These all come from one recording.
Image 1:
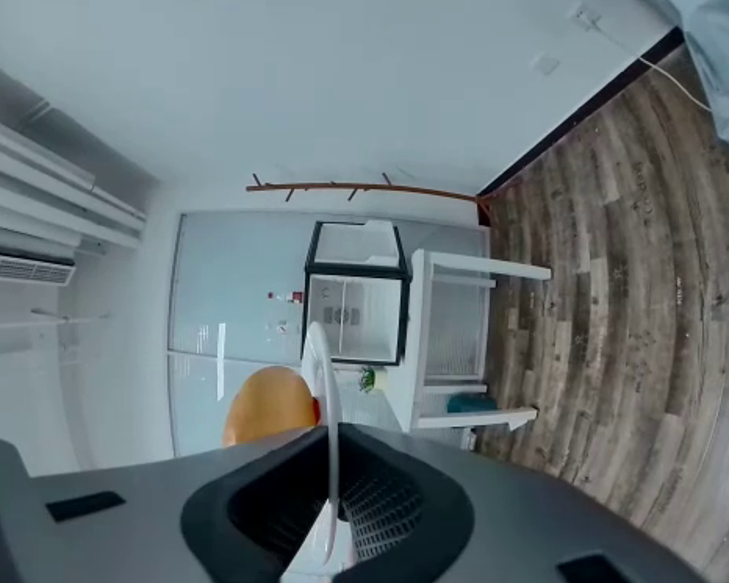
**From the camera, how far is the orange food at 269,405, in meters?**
0.12 m.

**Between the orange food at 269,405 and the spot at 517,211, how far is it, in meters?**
1.71 m.

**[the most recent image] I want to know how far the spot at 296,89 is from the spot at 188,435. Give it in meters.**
2.32 m.

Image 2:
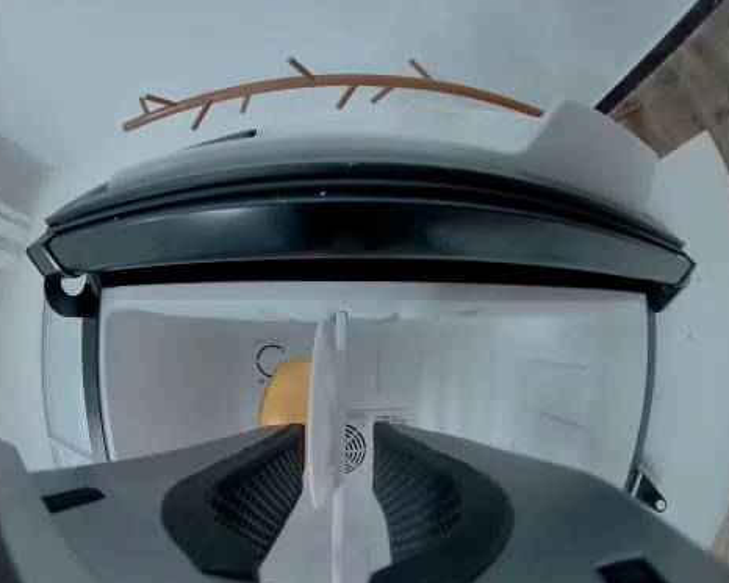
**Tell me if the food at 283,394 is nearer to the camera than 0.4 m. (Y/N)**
Y.

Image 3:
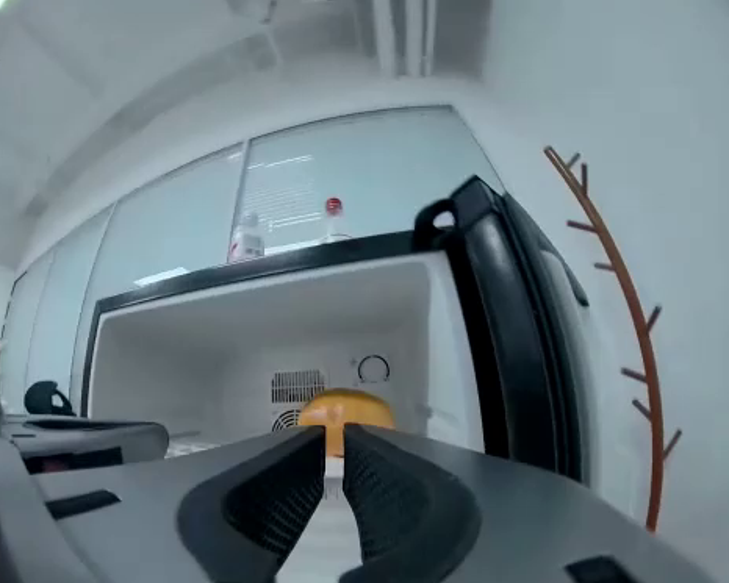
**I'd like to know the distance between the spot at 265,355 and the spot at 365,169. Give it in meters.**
0.82 m.

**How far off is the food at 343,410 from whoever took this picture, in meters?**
0.18 m.

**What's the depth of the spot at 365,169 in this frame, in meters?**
0.89 m.

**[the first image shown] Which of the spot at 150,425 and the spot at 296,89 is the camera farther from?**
The spot at 150,425.

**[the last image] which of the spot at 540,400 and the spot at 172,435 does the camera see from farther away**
The spot at 172,435.

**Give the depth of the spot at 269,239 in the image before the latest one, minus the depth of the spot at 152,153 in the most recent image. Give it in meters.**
-1.10 m.

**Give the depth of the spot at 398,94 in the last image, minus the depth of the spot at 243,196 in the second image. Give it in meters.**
1.00 m.

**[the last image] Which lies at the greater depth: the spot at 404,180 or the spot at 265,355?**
The spot at 404,180.

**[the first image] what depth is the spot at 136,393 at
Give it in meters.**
1.28 m.

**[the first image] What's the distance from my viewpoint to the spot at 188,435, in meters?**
1.33 m.

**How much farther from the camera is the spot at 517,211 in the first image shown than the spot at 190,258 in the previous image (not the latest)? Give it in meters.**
1.26 m.

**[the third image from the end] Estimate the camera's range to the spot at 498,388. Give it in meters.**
1.37 m.

